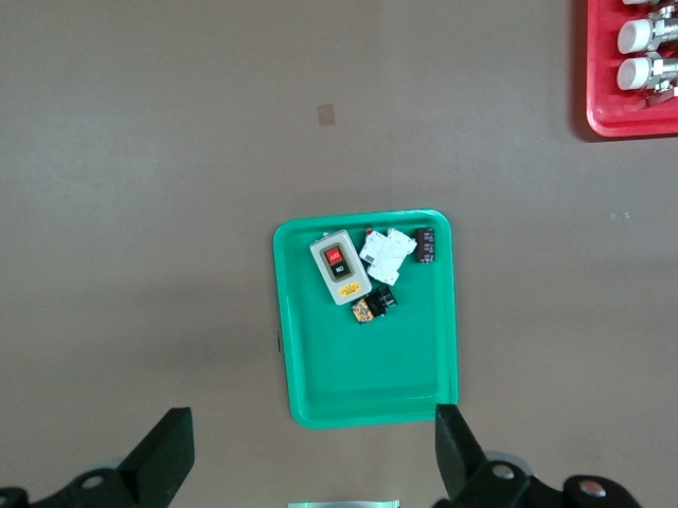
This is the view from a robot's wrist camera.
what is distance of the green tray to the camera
The green tray sits about 66.0 cm away.

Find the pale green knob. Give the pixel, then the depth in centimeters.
I can't answer that: there isn't a pale green knob in the photo.

